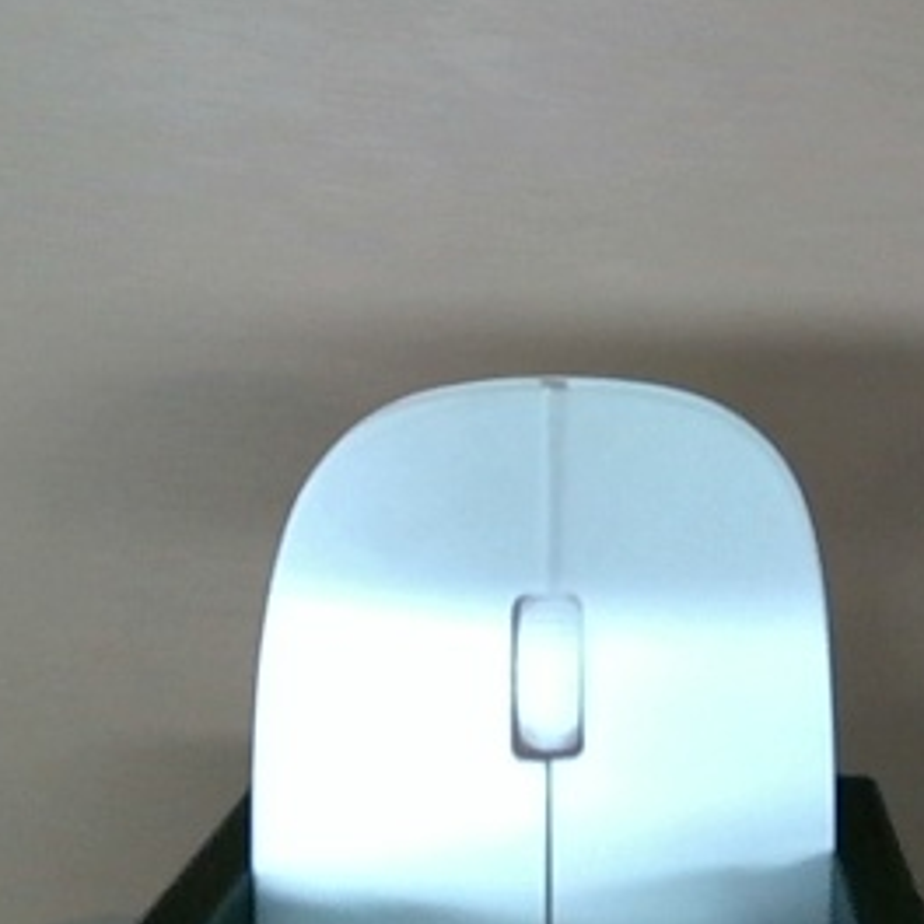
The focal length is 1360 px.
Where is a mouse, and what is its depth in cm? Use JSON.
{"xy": [544, 701], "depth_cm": 13.4}
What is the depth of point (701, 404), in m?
0.14
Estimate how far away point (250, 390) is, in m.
0.20
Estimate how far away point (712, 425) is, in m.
0.14
